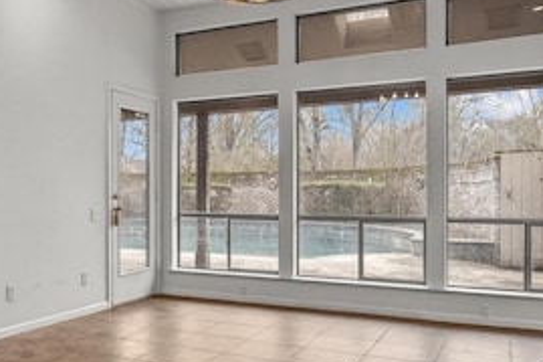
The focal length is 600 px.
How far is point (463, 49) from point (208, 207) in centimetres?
317

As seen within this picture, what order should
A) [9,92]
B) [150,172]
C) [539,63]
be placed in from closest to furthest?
[9,92]
[539,63]
[150,172]

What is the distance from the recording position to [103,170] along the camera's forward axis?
6.17 metres

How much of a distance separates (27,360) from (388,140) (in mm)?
4161

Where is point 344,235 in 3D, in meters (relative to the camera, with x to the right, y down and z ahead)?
(0.73, 0.60, 6.60)

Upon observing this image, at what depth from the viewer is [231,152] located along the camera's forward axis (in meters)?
7.08

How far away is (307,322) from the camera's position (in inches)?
229

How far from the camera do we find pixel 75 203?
18.7 feet

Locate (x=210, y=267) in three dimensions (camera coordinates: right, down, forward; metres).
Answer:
(-0.76, 1.05, 7.10)

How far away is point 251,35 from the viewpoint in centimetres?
697

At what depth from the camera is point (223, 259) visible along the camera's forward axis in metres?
7.07

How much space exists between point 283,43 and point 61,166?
9.19 feet

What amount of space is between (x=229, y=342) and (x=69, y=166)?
2302 millimetres

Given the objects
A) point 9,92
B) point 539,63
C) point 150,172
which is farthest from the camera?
point 150,172

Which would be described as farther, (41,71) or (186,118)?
(186,118)

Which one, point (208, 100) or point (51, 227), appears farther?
point (208, 100)

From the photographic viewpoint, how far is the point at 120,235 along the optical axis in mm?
6397

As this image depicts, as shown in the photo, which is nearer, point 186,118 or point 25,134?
point 25,134

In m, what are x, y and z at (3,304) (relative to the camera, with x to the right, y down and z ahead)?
(-2.27, 1.04, 4.72)

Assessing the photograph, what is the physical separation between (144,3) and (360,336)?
434 centimetres

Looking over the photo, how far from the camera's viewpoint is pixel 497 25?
20.0 feet

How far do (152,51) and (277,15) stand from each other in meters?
1.53

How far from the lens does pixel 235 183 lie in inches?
277
